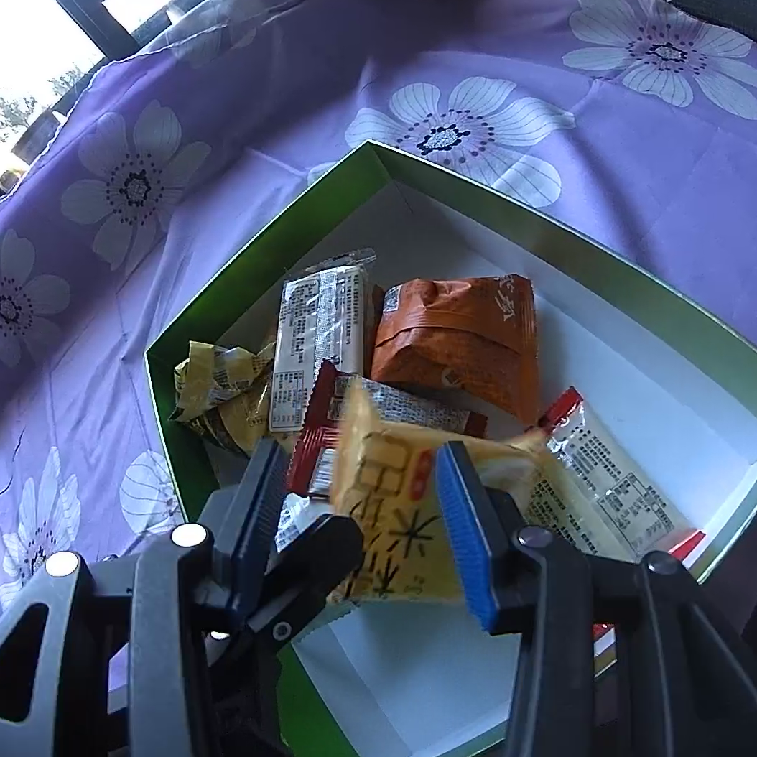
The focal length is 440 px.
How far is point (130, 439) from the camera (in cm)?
34.1
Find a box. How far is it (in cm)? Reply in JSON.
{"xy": [375, 714], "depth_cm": 14.9}
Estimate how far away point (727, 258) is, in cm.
18.8
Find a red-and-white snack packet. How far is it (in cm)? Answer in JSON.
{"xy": [312, 464], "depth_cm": 17.9}
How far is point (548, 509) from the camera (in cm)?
15.3
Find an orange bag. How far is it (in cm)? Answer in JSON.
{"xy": [467, 335], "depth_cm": 18.6}
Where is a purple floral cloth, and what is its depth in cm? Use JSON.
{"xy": [711, 159], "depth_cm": 22.4}
